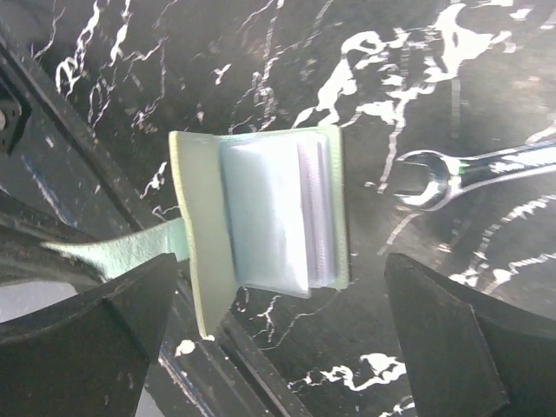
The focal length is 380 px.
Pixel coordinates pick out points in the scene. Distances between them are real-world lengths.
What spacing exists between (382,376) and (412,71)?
192 mm

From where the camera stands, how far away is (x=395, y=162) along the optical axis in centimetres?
21.6

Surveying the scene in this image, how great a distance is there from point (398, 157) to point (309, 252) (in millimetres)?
77

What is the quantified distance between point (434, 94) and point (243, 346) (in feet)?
0.762

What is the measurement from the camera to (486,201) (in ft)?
0.647

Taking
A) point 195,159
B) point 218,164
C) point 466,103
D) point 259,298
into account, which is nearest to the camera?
point 466,103

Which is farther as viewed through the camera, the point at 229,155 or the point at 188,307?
the point at 188,307

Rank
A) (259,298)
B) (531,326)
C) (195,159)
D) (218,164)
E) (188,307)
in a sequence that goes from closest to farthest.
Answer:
1. (531,326)
2. (195,159)
3. (218,164)
4. (259,298)
5. (188,307)

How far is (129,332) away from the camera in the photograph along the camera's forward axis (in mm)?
107

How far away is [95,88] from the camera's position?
12.75 inches

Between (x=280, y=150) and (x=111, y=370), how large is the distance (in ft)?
0.497

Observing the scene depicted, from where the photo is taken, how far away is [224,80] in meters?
0.260

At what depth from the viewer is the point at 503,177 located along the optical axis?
0.191 metres

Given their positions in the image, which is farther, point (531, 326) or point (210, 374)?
point (210, 374)

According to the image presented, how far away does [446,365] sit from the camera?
0.289 feet

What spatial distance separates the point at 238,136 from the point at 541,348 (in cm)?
22.0

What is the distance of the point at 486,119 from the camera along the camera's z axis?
0.190 metres

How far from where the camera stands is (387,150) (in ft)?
0.712

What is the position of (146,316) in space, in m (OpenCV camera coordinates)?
(-0.041, 0.034, 0.118)

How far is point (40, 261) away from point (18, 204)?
23 mm

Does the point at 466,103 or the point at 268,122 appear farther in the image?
the point at 268,122

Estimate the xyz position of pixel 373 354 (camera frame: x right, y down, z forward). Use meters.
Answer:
(0.063, 0.098, 0.249)

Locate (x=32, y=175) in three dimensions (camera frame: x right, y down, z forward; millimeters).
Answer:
(-257, -35, 396)
